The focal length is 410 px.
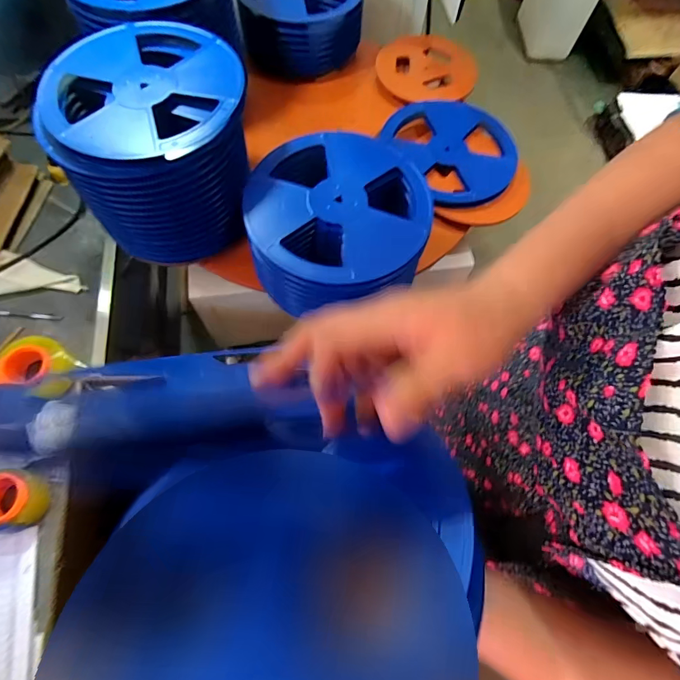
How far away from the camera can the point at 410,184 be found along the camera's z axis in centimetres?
73.7

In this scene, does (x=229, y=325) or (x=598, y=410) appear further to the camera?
(x=229, y=325)

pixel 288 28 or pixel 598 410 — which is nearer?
pixel 598 410

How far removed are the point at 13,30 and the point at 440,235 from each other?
1.736m

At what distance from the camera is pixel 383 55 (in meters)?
1.082

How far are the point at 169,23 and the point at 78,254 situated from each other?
1.625 feet

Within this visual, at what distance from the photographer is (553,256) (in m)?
0.262

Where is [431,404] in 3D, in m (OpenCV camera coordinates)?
(0.047, 0.033, 0.210)

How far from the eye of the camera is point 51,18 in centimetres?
153.5

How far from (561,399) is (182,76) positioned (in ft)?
2.505

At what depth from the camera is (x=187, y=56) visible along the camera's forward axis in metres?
0.715

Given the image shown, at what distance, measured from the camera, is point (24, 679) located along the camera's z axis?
61.4cm

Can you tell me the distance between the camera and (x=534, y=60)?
5.654 feet

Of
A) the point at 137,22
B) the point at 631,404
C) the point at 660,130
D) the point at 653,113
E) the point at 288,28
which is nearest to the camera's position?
the point at 631,404

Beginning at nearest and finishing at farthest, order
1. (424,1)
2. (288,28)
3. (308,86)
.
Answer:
(288,28) < (308,86) < (424,1)

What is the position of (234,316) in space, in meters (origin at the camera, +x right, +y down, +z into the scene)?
(-0.265, -0.058, 1.036)

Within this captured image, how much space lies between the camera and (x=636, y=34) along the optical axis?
5.250 ft

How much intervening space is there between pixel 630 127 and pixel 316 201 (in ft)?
4.899

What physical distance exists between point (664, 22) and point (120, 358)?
2302mm

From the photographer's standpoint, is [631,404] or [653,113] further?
[653,113]

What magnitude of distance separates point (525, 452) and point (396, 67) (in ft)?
3.616

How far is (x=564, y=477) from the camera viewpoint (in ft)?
0.789

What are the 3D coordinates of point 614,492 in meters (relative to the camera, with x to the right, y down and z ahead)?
(0.141, 0.078, 0.211)
